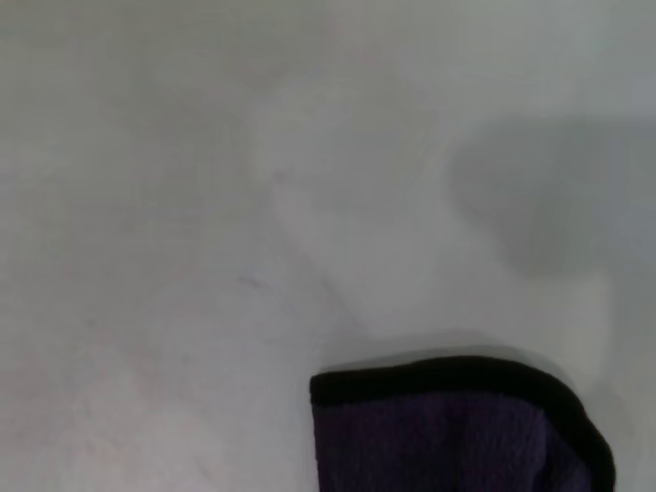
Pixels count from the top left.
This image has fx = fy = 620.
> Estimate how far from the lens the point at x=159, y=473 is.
~22.5 cm
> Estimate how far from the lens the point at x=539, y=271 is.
~23.4 cm
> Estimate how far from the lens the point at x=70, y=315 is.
~21.5 cm
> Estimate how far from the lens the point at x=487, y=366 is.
~23.2 cm
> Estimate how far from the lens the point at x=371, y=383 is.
~23.1 cm
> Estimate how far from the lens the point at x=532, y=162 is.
~22.9 cm
